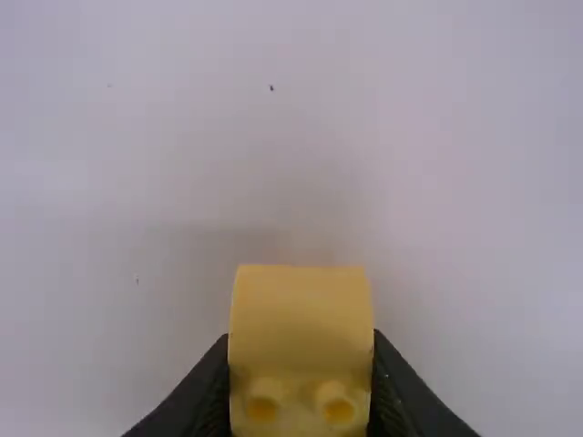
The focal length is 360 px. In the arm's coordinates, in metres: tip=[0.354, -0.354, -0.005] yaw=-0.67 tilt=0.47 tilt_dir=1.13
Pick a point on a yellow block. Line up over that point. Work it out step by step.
Yellow block: pixel (301, 314)
Going straight down, the gripper lands at: (301, 350)
Offset right in the image ~ 0.001 m
Offset up in the image ~ 0.013 m
Image right, in the arm's axes = (cos(yaw), sin(yaw)) = (cos(-0.67), sin(-0.67)) = (0.784, -0.621)
Image up, in the arm's axes = (-sin(yaw), cos(yaw)) = (0.621, 0.784)
Move = offset right * image right + offset up * image up = 0.001 * (0.784, -0.621) + 0.013 * (0.621, 0.784) = (0.009, 0.010) m
Target = tip + move = (0.354, -0.354) + (0.009, 0.010) = (0.363, -0.344) m
Distance to move = sqrt(0.009**2 + 0.010**2) = 0.013 m
Lined up before moving (within 0.02 m)? 0.013 < 0.02, so yes
